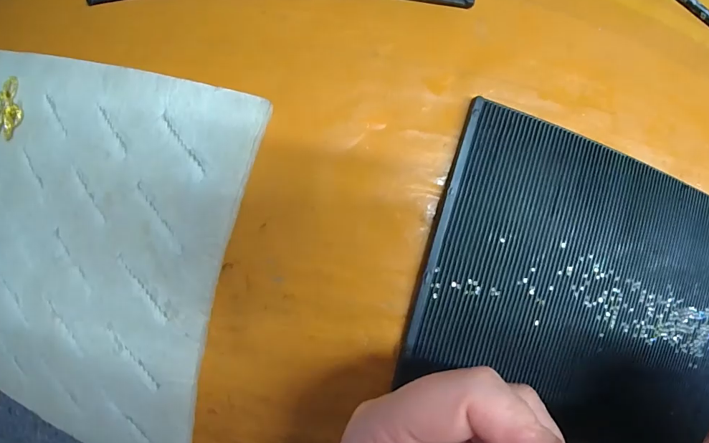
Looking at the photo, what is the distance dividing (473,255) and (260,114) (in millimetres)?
101

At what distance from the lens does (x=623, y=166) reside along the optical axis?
6.66 inches

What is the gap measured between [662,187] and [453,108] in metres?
0.10

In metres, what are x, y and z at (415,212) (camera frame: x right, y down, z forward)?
(0.024, -0.004, 0.174)

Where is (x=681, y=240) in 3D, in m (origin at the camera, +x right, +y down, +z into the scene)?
(0.150, 0.005, 0.164)

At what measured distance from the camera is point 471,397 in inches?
4.35

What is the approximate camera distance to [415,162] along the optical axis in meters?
0.17

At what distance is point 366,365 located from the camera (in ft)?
0.57

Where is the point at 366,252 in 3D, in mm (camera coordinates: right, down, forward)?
(5, 12, 175)

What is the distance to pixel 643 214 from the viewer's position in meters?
0.17

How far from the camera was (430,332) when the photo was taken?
0.17 meters

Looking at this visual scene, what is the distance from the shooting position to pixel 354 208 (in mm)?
176

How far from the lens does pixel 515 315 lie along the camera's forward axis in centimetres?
16.6

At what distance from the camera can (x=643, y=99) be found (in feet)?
0.57
